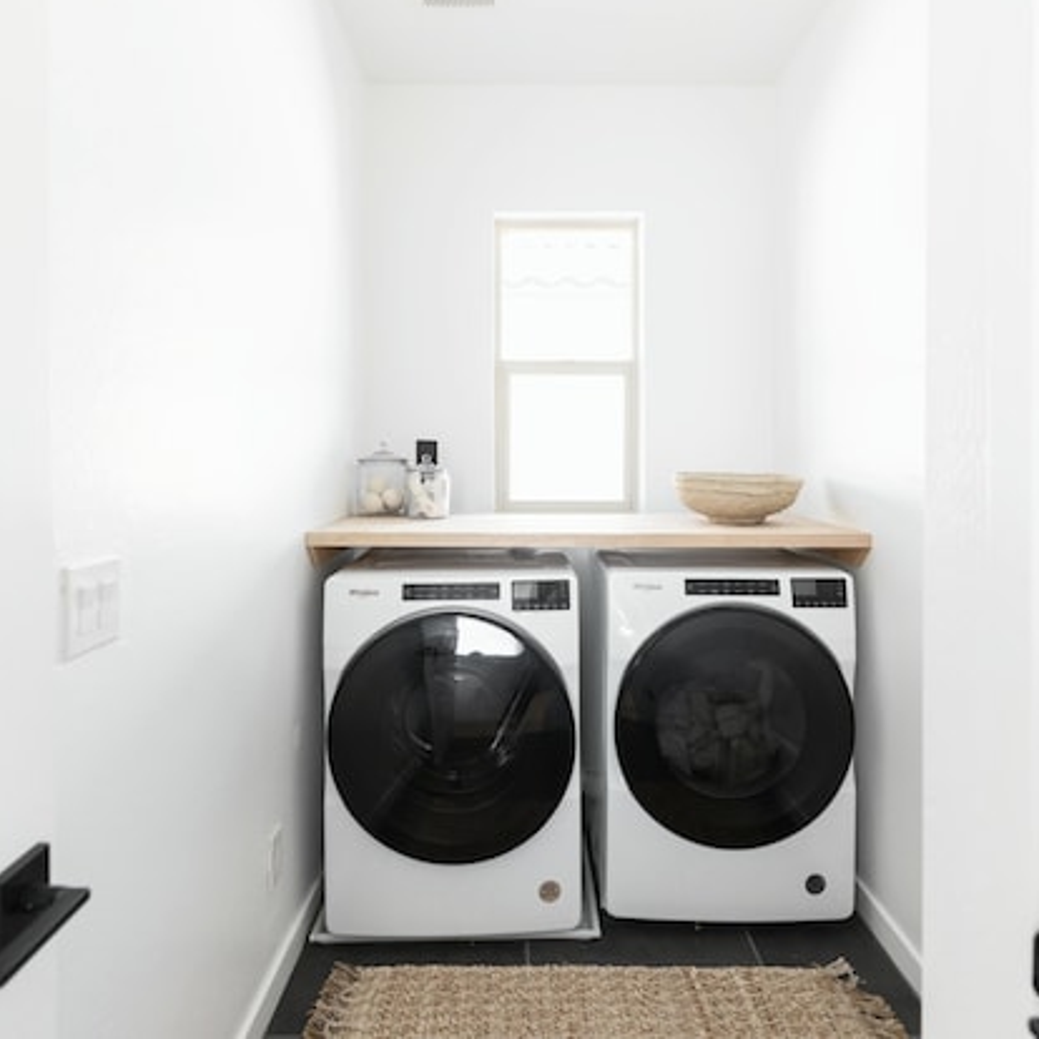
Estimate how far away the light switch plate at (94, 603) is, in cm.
104.2
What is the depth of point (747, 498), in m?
2.350
